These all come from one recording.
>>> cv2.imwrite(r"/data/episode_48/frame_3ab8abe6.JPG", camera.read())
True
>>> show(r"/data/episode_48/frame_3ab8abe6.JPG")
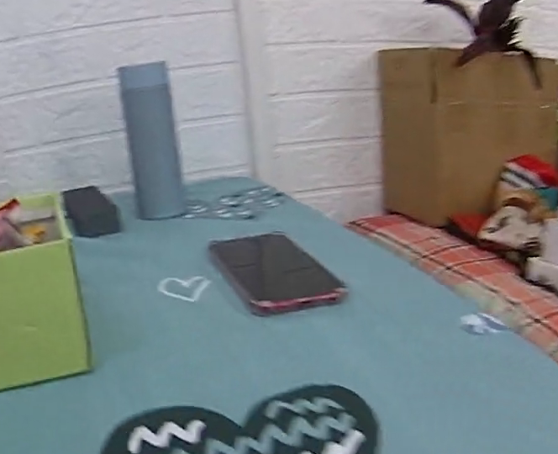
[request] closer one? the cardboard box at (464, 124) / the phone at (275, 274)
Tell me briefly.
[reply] That's the phone.
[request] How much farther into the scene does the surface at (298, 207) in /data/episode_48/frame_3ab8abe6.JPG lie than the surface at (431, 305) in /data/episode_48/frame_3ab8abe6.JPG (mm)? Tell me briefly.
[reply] About 270 mm further away.
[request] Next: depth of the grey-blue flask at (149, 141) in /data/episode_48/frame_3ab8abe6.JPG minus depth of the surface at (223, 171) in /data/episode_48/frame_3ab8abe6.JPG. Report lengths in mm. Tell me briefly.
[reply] I'd say -211 mm.
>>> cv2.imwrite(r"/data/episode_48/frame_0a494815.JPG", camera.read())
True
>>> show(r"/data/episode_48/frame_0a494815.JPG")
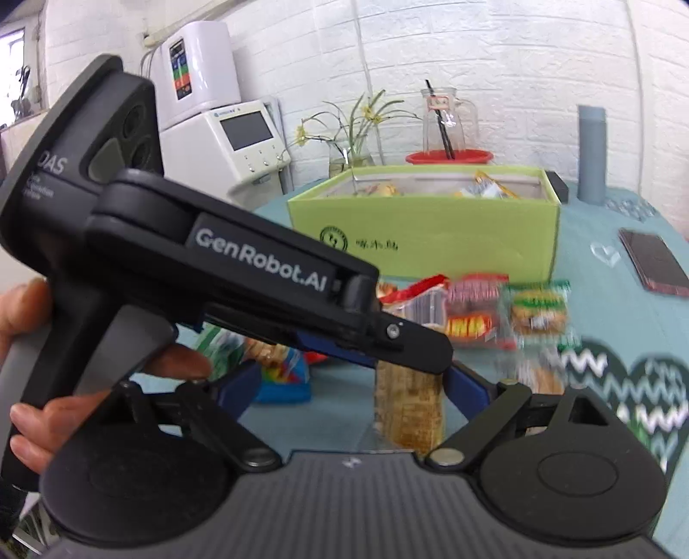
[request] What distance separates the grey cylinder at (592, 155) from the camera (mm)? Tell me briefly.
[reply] 425 mm.
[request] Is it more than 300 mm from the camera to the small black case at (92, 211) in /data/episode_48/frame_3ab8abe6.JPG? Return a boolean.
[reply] true
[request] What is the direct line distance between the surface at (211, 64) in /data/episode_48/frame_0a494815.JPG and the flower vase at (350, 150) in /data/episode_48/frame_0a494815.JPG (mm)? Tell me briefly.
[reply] I get 479 mm.
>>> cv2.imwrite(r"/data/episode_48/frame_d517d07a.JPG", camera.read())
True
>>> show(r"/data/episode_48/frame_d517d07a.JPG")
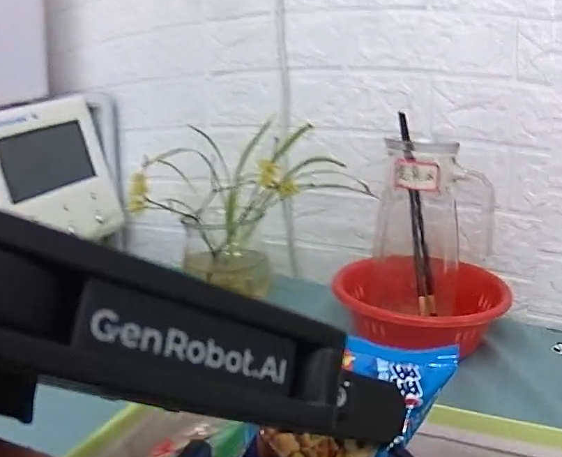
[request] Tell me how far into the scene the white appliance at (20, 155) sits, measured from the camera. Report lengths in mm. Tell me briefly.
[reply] Roughly 652 mm from the viewpoint.
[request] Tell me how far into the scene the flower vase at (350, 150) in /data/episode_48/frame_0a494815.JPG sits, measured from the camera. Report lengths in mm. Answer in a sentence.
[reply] The camera is 685 mm from the flower vase at (350, 150) in /data/episode_48/frame_0a494815.JPG.
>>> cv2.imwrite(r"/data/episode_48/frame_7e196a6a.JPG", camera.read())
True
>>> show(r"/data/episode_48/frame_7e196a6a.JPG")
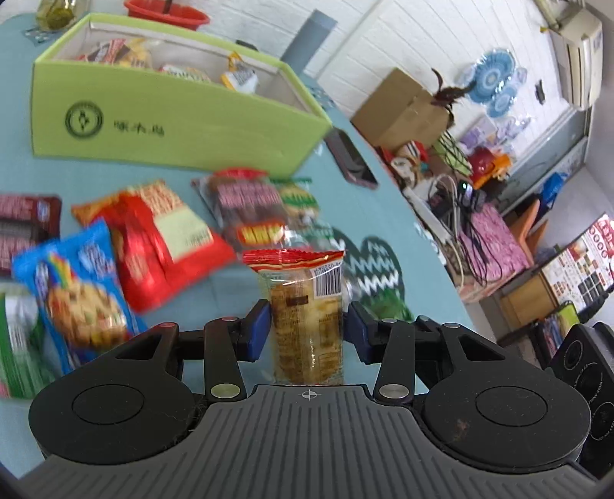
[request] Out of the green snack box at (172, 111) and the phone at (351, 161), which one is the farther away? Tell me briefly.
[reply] The phone is further away.
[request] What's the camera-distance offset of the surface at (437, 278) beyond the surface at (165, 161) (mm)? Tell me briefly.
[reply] About 190 mm.
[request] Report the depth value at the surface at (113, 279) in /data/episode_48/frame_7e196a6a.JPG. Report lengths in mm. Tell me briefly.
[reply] It's 133 mm away.
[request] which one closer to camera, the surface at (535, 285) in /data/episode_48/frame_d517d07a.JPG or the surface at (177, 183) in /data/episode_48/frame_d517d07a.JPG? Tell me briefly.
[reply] It looks like the surface at (535, 285) in /data/episode_48/frame_d517d07a.JPG is nearer.
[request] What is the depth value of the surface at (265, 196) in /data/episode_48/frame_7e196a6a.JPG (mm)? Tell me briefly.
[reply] Approximately 246 mm.
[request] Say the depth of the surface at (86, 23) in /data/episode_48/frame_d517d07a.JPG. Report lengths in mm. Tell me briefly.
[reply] I'd estimate 773 mm.
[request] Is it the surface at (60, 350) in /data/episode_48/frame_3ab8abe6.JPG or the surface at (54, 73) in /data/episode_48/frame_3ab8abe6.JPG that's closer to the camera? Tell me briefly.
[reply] It's the surface at (60, 350) in /data/episode_48/frame_3ab8abe6.JPG.
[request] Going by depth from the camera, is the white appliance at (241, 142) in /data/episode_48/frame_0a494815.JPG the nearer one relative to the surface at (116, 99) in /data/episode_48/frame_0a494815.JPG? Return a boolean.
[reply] false
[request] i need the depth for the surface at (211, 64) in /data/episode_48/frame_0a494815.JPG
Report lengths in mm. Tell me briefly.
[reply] Roughly 650 mm.
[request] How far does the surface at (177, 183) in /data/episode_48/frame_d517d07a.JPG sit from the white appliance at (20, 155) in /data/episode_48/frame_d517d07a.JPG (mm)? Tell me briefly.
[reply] roughly 233 mm
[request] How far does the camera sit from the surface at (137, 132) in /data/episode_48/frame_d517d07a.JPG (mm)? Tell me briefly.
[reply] Somewhere near 775 mm.
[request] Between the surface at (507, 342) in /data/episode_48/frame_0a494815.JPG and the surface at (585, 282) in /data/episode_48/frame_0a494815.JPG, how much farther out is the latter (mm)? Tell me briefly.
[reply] About 73 mm further away.
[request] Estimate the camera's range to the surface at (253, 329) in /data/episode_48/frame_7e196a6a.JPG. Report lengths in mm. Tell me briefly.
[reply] Roughly 108 mm.
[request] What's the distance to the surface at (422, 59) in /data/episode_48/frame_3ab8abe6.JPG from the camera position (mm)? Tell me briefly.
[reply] The depth is 855 mm.
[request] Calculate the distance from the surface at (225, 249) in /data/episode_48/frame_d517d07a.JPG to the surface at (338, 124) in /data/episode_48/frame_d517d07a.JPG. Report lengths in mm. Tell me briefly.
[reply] roughly 206 mm
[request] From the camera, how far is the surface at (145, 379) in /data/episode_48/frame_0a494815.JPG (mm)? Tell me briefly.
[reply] That's 258 mm.
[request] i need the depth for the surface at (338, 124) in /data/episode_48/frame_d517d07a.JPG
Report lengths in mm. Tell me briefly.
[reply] 632 mm or so.
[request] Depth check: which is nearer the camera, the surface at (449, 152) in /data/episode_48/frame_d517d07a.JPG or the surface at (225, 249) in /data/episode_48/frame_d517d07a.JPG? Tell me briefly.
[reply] The nearer one is the surface at (449, 152) in /data/episode_48/frame_d517d07a.JPG.
